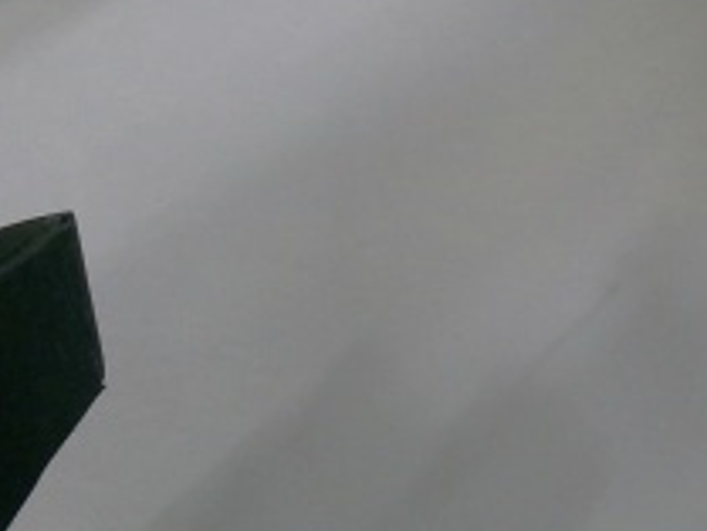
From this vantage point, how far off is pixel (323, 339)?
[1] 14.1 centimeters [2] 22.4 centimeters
[1]
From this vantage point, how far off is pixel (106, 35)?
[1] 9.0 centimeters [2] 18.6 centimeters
[2]
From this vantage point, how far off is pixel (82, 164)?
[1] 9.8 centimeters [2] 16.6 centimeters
[2]
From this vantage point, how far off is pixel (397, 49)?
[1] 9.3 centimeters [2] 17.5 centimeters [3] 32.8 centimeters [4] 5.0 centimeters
[2]
